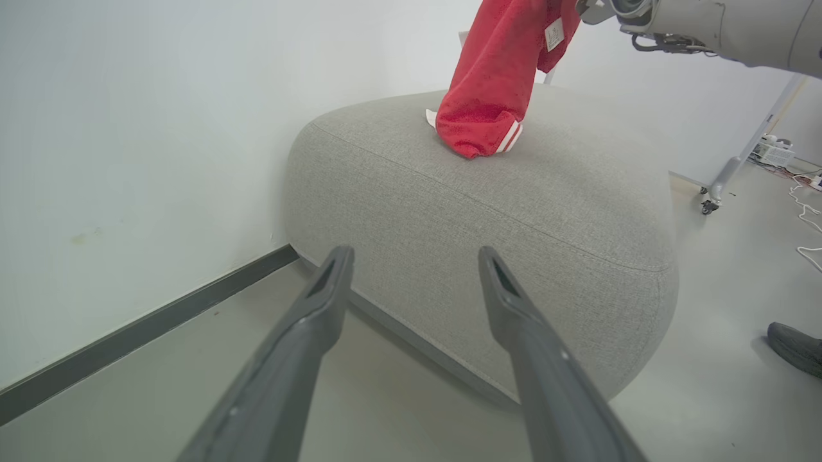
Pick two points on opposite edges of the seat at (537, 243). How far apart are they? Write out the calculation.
Physical span ≈ 51.6 cm
Edges: (306, 261), (673, 233)
Span in pixels = sqrt((673 - 306)^2 + (261 - 233)^2) = 368 px
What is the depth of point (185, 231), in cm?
46.3
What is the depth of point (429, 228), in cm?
37.8
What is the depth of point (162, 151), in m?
0.389
